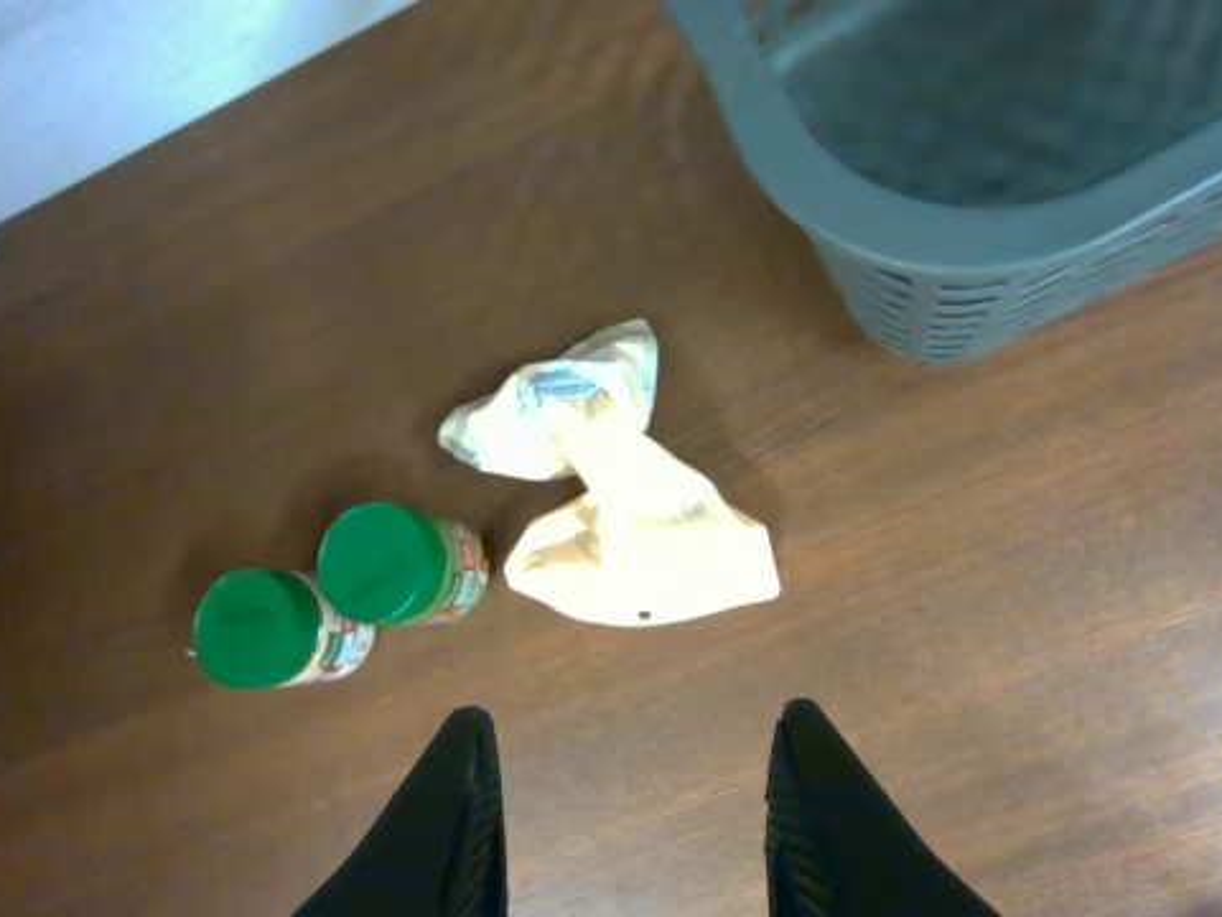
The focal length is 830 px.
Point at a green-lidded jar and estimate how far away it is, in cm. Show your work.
Pixel: (403, 569)
Endpoints: (321, 546), (482, 592)
Size in pixels = sqrt((482 - 321)^2 + (592 - 546)^2) = 167 px
Real size: about 9.4 cm
Distance = focal length * real size / size in pixels = 830 * 9.4 / 167 = 46.7 cm
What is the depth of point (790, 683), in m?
0.466
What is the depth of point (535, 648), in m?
0.504
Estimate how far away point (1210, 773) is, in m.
0.412
